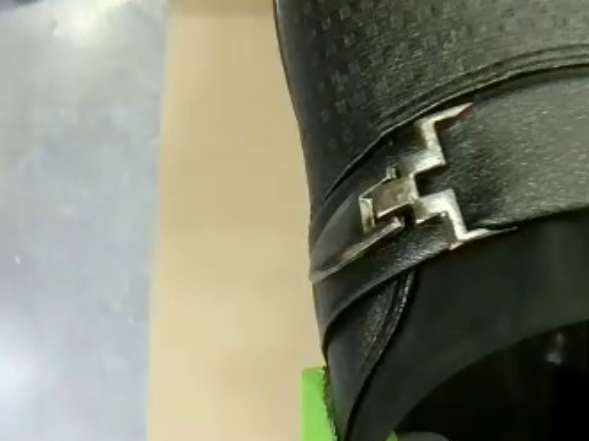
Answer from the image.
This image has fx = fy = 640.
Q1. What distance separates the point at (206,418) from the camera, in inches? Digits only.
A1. 17.4

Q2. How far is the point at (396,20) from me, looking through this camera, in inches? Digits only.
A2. 4.4

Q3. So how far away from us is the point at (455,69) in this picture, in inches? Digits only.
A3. 4.1

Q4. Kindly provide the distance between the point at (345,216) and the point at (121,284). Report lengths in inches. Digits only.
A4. 53.6

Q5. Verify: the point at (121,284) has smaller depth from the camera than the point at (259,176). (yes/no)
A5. no

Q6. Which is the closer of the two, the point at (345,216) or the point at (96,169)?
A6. point at (345,216)

